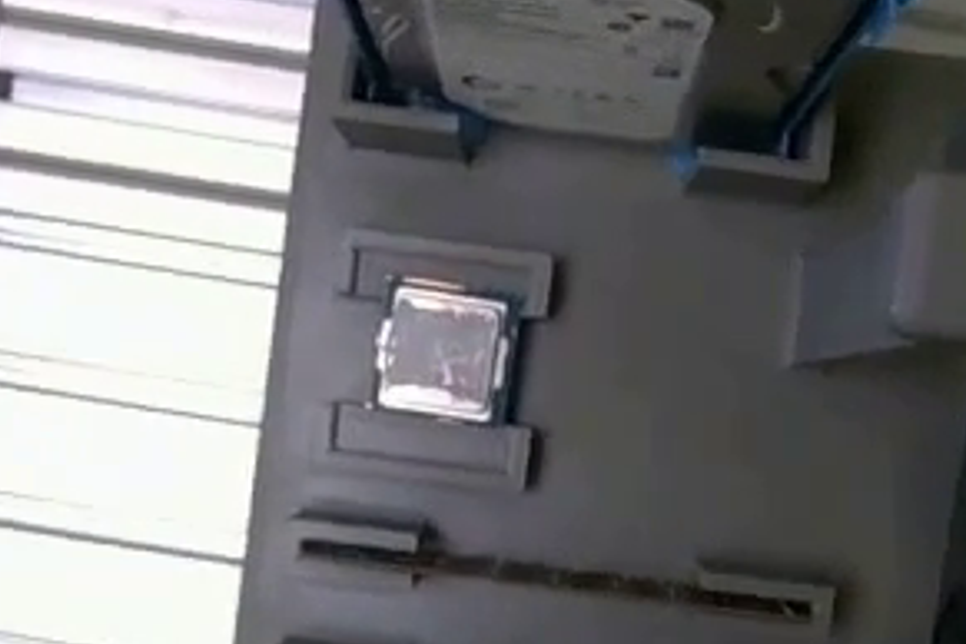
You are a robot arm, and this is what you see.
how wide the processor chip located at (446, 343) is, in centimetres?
3.6 cm
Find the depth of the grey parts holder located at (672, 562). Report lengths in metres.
0.362 m
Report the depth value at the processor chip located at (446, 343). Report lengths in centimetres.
34.9 cm
